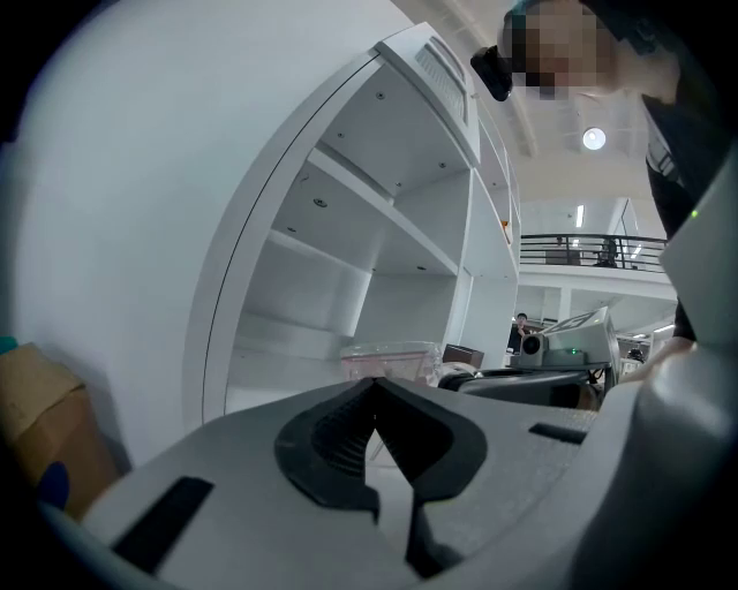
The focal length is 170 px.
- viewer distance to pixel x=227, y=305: 9.1 centimetres
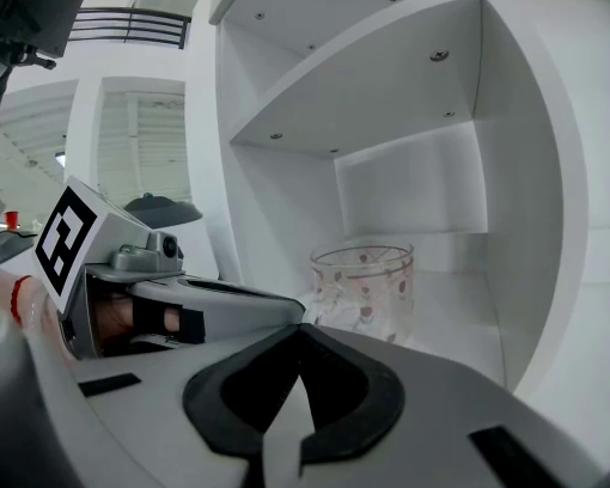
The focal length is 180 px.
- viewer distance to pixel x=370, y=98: 14.0 centimetres
